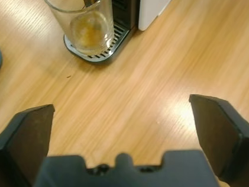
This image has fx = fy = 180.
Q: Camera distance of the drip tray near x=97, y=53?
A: 25.7 cm from the camera.
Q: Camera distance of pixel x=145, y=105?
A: 26.2 cm from the camera.
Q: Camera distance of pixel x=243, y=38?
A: 29.5 cm from the camera.
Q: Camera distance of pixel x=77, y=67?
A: 28.6 cm from the camera.
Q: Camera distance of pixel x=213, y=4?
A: 31.8 cm from the camera.
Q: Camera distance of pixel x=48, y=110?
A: 11.1 cm from the camera.
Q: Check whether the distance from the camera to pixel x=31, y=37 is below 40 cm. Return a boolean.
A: true
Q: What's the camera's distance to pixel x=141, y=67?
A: Close to 28.3 cm.
